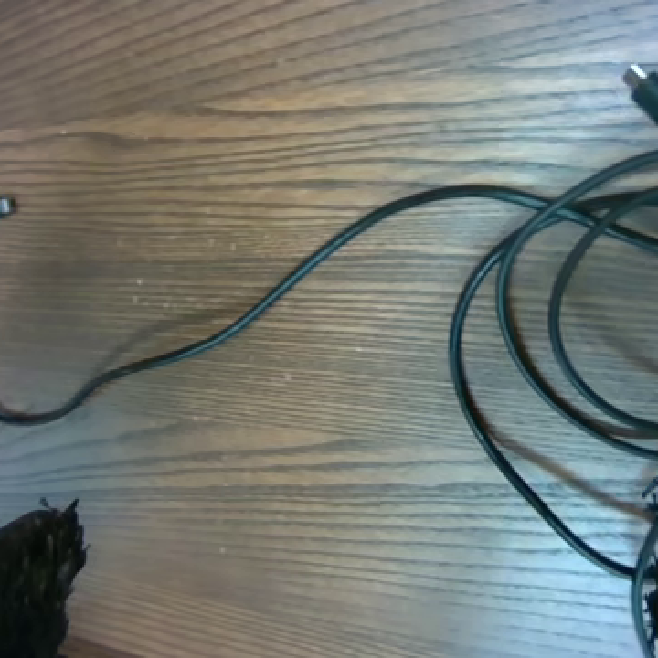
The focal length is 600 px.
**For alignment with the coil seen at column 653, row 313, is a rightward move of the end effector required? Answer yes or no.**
Yes.

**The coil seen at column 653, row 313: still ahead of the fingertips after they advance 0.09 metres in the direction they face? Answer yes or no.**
Yes.

